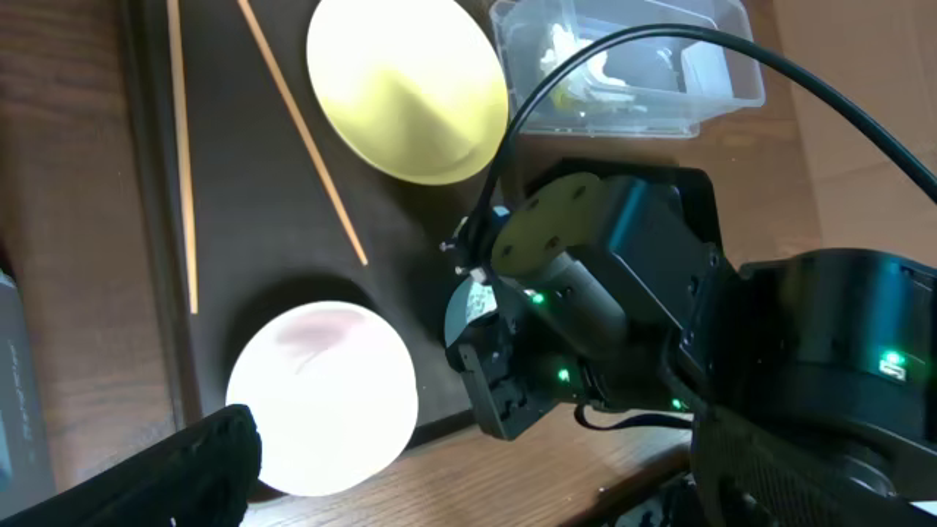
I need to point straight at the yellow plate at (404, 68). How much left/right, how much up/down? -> About 2 inches left and 2 inches up.
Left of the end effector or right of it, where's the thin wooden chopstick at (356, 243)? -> Left, as far as I can tell.
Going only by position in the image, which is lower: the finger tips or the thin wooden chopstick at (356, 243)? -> The finger tips are lower in the image.
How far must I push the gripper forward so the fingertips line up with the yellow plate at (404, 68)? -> The yellow plate at (404, 68): 15 inches.
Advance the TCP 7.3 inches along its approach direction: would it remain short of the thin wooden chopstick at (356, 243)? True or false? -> true
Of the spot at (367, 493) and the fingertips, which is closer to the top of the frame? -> The fingertips are closer to the top edge than the spot at (367, 493).
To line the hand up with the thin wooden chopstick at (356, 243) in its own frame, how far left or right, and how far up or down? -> Shift 4 inches left and 3 inches down.
